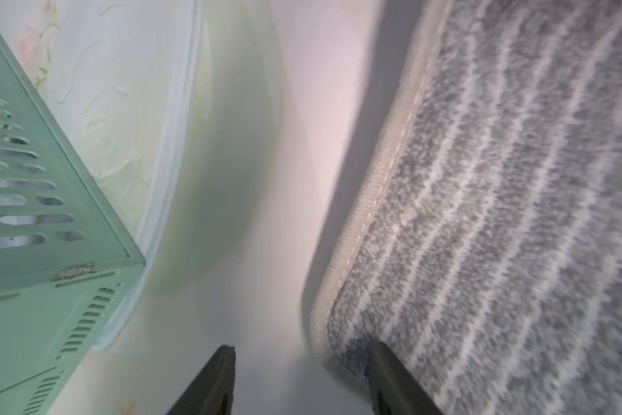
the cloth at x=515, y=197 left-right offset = 6.5 centimeters right
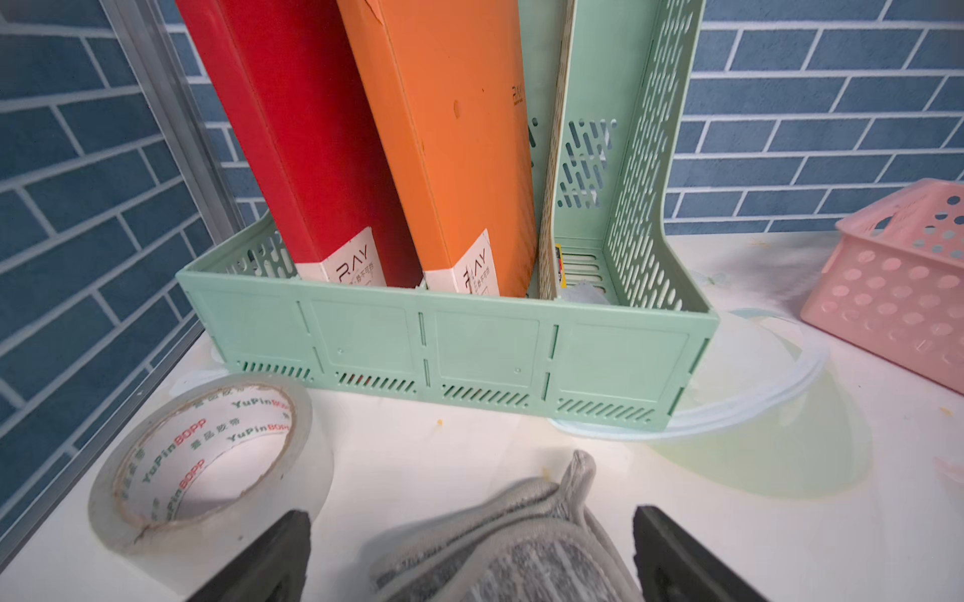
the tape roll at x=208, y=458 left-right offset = 15.9 centimeters left
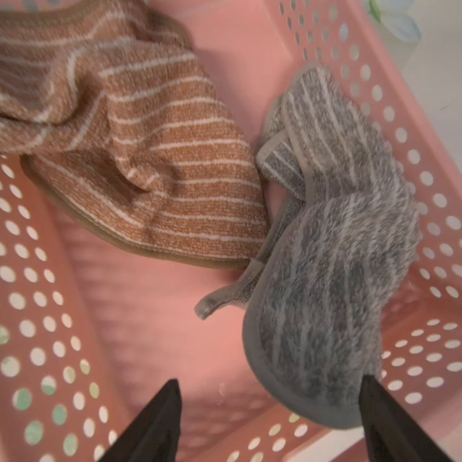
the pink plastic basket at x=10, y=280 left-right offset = 13.8 centimeters left
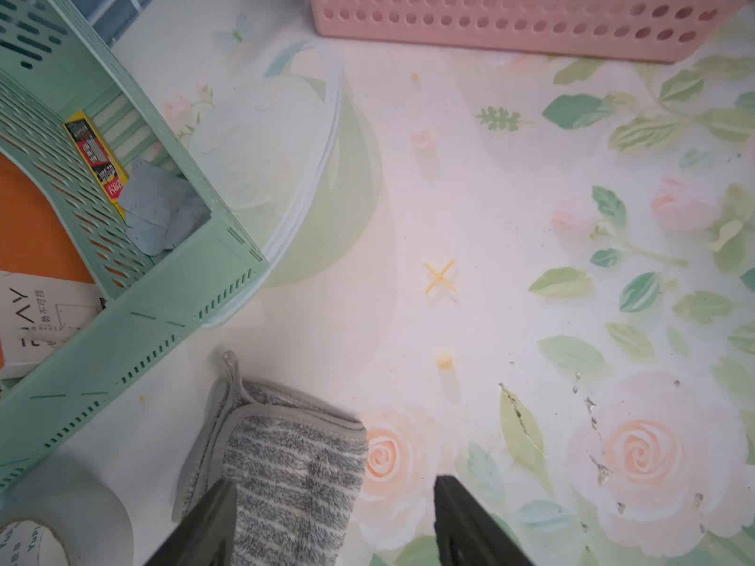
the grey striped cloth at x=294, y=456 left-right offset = 3.3 centimeters left
